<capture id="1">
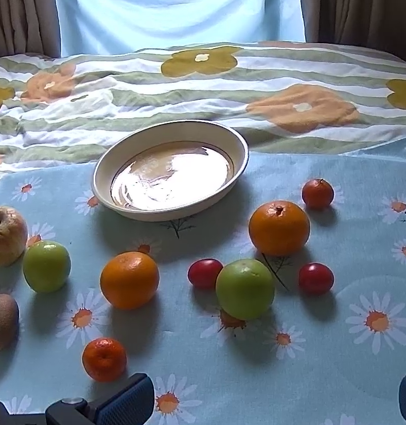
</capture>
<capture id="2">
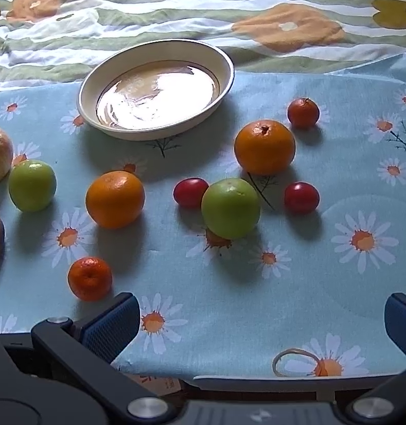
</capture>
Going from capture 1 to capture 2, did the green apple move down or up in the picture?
up
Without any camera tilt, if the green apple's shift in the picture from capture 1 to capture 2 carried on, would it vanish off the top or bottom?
top
